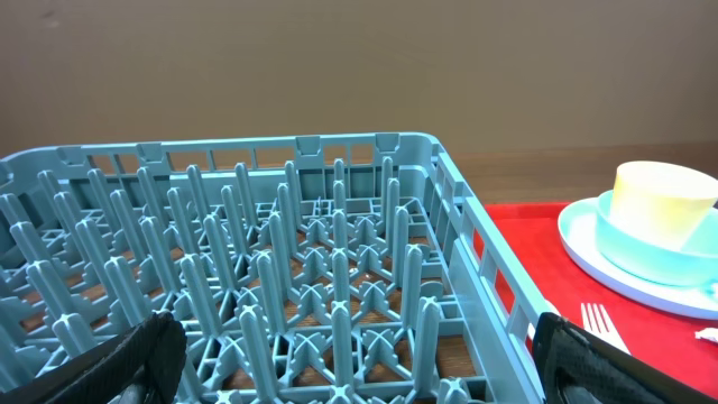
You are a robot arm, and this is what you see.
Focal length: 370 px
How much approach distance remains between the fingertips and the fork tines at pixel 601,326? Answer in cm. Roughly is fine. Digits only.
15
How much approach distance remains between the fingertips and the cup at pixel 662,202? Answer in cm. Roughly is fine. Digits only.
21
How far should you strafe to line up with the cup at pixel 662,202? Answer in cm. Roughly is fine.
26 to the right
Is the fork tines at pixel 601,326 left or right of the gripper, and by how much? Answer in cm. Roughly is fine.
20 to the right
